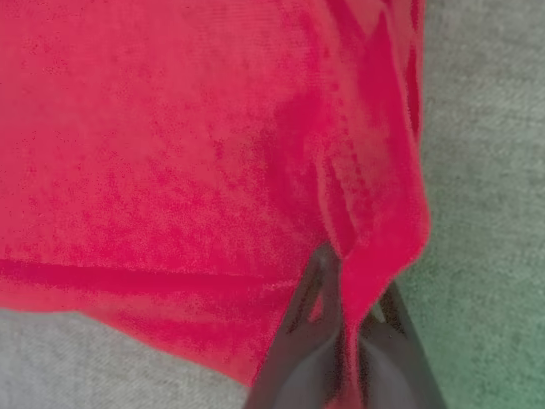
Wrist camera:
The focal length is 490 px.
1. What's the range from the camera to the surface at x=445, y=64? Round it.
3 inches
2. I want to know how far the surface at x=50, y=94 is from the camera. Round it.
5 inches
3. Taking depth into account, what's the distance between the surface at x=123, y=313 and the surface at x=50, y=94? Round it.
2 inches
4. Please determine how far apart the surface at x=38, y=36 and the surface at x=457, y=91 are. Round it.
4 inches
5. Between the surface at x=457, y=91 and the surface at x=123, y=313, which is at greater depth?
the surface at x=123, y=313
